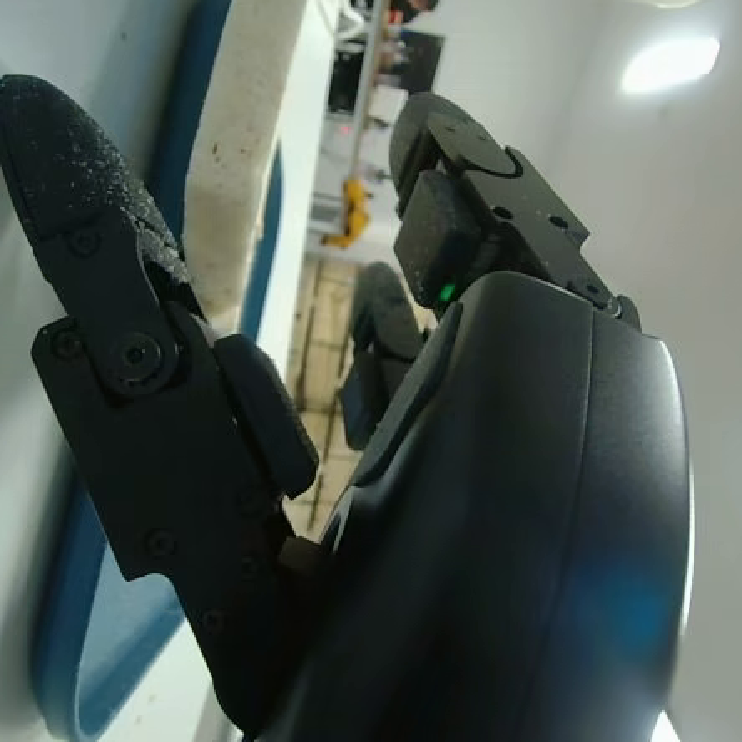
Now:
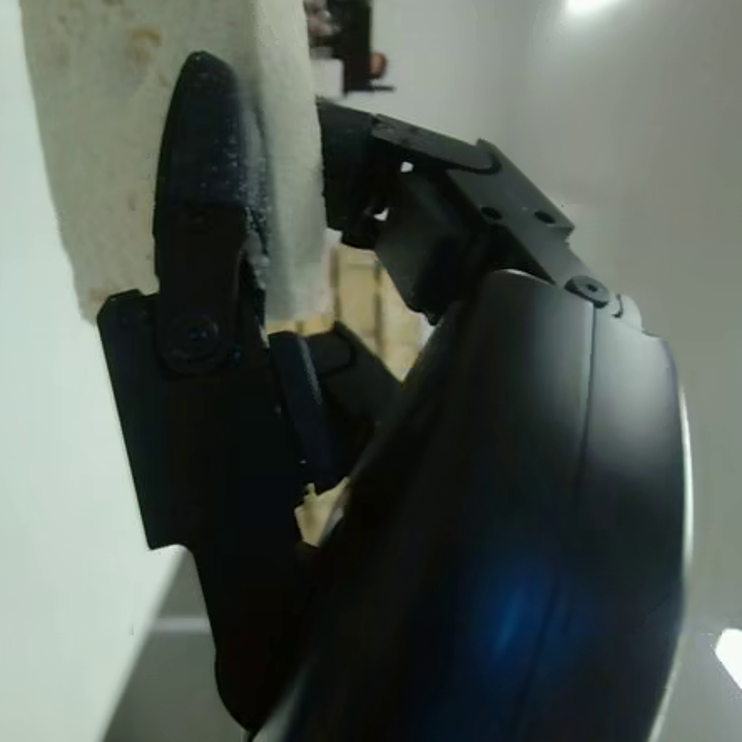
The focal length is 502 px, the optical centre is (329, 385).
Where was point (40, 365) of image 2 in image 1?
[282, 336]
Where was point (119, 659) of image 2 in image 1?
hidden
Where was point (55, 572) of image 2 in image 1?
hidden
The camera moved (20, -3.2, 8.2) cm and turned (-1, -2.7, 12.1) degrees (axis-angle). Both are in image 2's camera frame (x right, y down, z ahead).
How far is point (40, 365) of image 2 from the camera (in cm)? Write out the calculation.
In image 1: (282, 336)
Lens distortion: small
With the camera's turn undone = (282, 336) rotated by (1, 2.7, -12.1) degrees = (295, 336)
Shift in x = 295 − 40 = 255 px
Pixels from centre = 295 − 329 = -34 px
Depth = (focal length × move right − pixels from centre × move ahead) / shift = (502 × 20 − (-34) × 8.2) / 255 = (10040 − (-278.8)) / 255 = 10318.8 / 255 = 40.5 cm
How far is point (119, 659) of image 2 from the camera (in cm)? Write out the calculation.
In image 1: hidden, so can't triangulate
Depth by eye ≈ 54.3 cm
